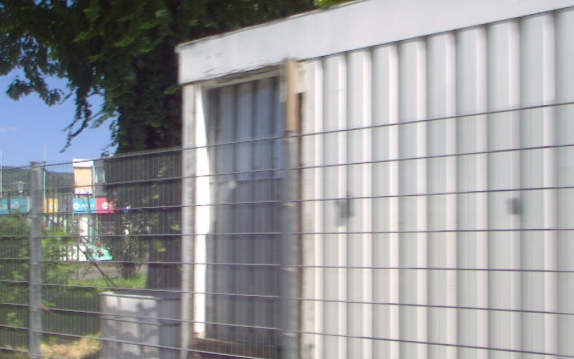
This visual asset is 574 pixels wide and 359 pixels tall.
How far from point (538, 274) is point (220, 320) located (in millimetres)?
2471

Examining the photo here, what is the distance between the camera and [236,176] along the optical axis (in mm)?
4450

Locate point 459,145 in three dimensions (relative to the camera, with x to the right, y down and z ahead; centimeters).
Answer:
(110, -20, 364)

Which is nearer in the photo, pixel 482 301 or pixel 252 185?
pixel 482 301

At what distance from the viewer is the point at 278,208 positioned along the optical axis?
4.22 meters

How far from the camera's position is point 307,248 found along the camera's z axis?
4.01 m

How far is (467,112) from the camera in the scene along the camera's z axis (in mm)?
3640

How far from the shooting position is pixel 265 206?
4209 millimetres

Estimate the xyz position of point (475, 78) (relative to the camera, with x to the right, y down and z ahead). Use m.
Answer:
(1.17, -0.60, 3.63)

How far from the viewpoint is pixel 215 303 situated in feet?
13.6

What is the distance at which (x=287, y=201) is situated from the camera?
354 centimetres

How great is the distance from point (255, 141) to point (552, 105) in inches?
82.9

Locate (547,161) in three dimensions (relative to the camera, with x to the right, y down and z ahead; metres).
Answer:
(1.47, -0.09, 3.26)

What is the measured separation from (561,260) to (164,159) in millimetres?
5200

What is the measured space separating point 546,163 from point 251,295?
6.99 ft

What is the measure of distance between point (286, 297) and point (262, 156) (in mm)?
1124

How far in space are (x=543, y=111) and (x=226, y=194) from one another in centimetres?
231

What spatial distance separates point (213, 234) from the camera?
4530 millimetres

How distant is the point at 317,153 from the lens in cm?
390

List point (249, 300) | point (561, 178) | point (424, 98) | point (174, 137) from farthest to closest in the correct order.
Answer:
point (174, 137) → point (249, 300) → point (424, 98) → point (561, 178)

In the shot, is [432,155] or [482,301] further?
[432,155]

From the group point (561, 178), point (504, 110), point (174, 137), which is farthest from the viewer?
point (174, 137)
